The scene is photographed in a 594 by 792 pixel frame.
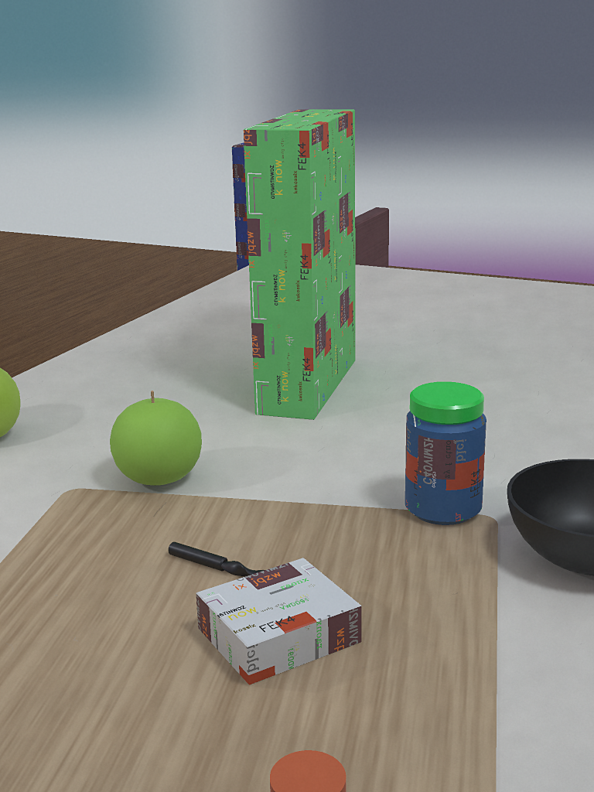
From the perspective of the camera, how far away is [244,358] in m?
1.17

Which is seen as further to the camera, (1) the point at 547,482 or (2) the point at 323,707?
(1) the point at 547,482

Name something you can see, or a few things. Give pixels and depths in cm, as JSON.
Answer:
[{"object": "jar", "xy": [445, 452], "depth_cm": 75.5}]

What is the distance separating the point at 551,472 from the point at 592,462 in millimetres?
33

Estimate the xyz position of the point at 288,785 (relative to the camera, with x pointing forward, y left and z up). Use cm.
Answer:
(39.2, 0.3, -15.1)

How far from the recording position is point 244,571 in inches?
28.03

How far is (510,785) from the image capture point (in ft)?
1.72

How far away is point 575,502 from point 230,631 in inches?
12.14

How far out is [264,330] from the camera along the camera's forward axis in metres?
0.97

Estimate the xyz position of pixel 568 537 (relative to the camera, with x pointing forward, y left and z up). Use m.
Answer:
(0.672, -0.180, -0.094)

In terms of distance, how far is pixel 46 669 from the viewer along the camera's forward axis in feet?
2.04

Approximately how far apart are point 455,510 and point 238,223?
1.71 metres

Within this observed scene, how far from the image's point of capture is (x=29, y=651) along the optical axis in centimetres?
64.1

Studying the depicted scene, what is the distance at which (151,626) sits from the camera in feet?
2.18

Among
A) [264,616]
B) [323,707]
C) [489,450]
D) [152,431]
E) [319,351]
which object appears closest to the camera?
[323,707]

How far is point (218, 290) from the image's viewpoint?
1455 millimetres

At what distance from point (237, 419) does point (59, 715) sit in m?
0.45

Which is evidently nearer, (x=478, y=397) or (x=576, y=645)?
(x=576, y=645)
